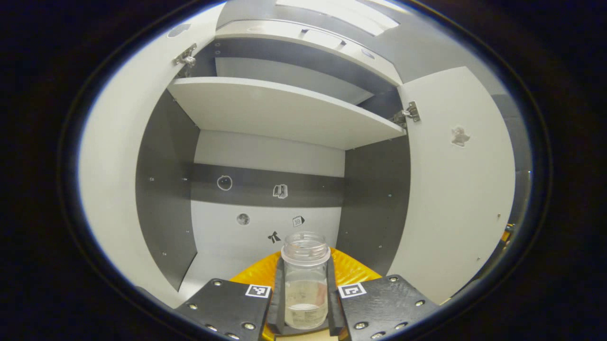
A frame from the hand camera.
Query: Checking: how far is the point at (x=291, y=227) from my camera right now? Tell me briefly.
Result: 0.441 m.
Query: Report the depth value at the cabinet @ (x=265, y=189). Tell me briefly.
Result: Roughly 0.422 m.
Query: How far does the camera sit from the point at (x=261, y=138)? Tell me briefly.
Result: 0.429 m or so.
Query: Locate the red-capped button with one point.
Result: No red-capped button in view, so I can't say.
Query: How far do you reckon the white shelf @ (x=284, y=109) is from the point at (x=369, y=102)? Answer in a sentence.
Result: That's roughly 0.321 m.
